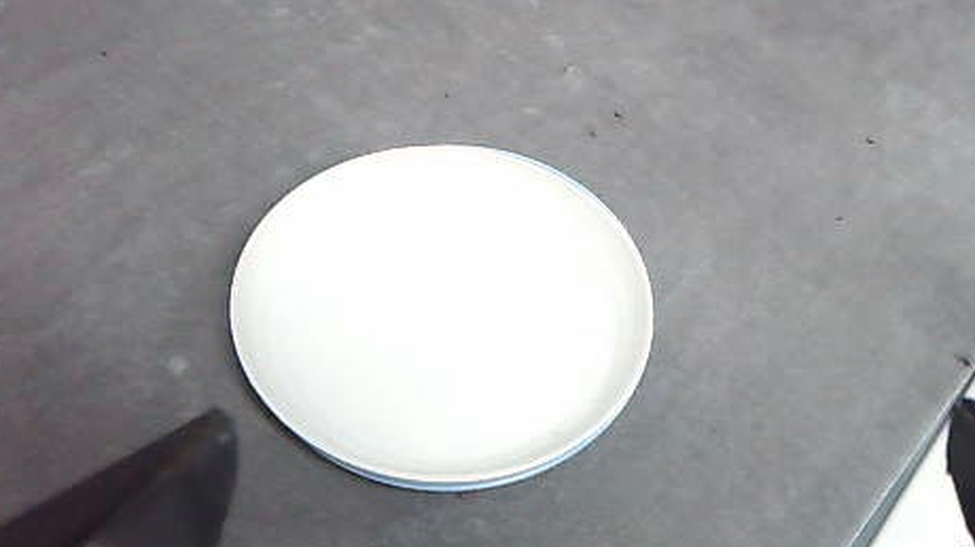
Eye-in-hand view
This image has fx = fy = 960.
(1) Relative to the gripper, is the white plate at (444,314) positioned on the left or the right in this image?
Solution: left
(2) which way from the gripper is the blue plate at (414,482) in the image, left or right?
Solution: left
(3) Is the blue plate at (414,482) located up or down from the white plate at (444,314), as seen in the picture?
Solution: down
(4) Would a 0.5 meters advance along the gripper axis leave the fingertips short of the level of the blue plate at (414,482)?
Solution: no
